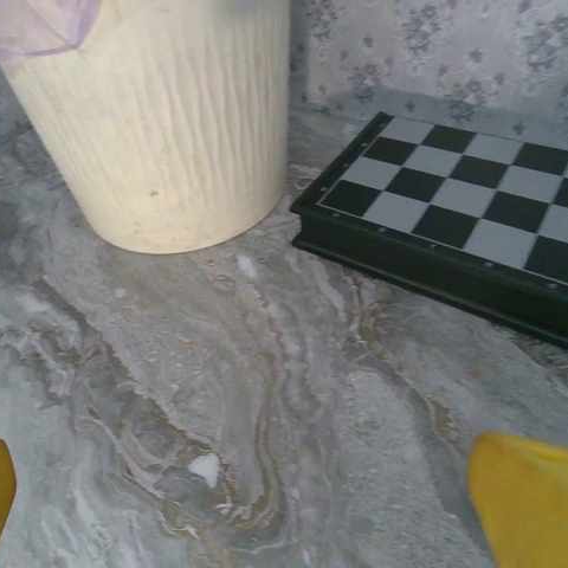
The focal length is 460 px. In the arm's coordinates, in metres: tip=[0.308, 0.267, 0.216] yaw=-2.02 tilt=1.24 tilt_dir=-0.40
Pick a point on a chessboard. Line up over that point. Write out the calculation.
Chessboard: at (491, 225)
Spot straight below the gripper: below the picture
Gap right in the picture ≈ 0.173 m
Gap up in the picture ≈ 0.235 m
Picture right, in the arm's axes = (cos(yaw), sin(yaw)) = (cos(-2.02), sin(-2.02)) = (-0.434, -0.901)
Picture up, in the arm's axes = (-sin(yaw), cos(yaw)) = (0.901, -0.434)
Move = gap right × picture right + gap up × picture up = 0.173 × (-0.434, -0.901) + 0.235 × (0.901, -0.434) = (0.137, -0.258) m
New position = tip + move = (0.308, 0.267) + (0.137, -0.258) = (0.445, 0.009) m
Distance to move = √(0.137² + (-0.258)²) = 0.292 m
Already lined up (within 0.02 m)? 0.292 ≥ 0.02, so no
